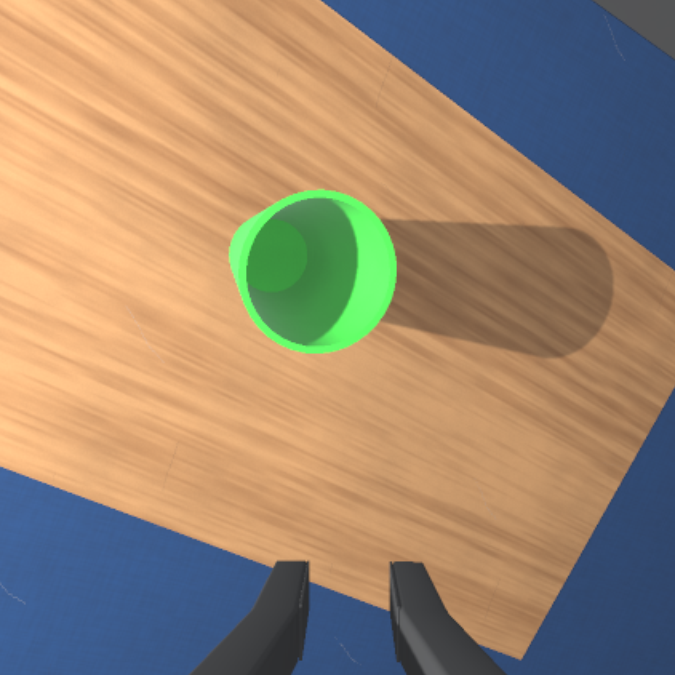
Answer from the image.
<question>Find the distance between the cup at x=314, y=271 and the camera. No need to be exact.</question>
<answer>0.34 meters.</answer>
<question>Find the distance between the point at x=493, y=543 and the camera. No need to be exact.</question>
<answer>0.43 meters.</answer>
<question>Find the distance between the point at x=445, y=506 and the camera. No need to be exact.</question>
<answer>0.42 meters.</answer>
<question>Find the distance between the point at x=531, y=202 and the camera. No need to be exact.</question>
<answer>0.39 meters.</answer>
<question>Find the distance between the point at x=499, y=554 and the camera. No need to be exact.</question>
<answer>0.44 meters.</answer>
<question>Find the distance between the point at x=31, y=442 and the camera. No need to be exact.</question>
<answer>0.33 meters.</answer>
